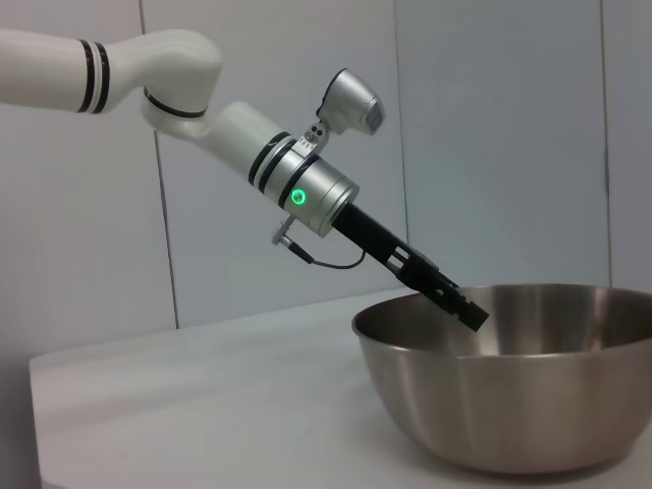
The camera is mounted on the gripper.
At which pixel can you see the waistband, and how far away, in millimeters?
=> No waistband in this image
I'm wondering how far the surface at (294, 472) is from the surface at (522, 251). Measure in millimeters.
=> 499
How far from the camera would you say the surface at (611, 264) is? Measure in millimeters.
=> 723
